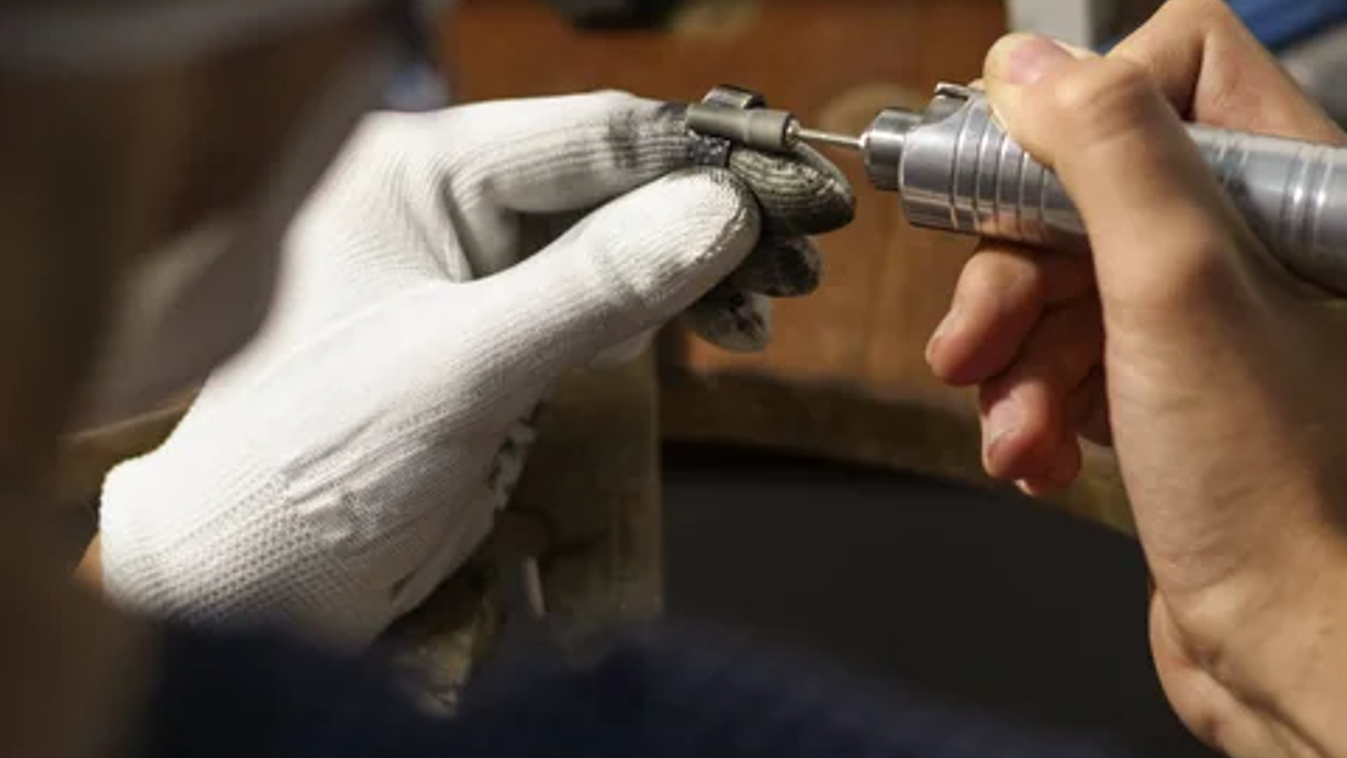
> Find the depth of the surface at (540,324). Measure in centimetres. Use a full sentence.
Seen from the camera, the surface at (540,324) lies at a depth of 51.3 centimetres.
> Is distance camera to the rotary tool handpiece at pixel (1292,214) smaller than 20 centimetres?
Nope.
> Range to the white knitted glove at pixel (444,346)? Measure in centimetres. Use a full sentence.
In this image, the depth of the white knitted glove at pixel (444,346) is roughly 51.5 centimetres.
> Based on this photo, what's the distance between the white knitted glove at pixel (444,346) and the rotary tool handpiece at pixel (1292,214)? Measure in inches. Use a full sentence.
The segment joining the white knitted glove at pixel (444,346) and the rotary tool handpiece at pixel (1292,214) has a length of 6.4 inches.
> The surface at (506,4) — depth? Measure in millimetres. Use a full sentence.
The camera is separated from the surface at (506,4) by 705 millimetres.
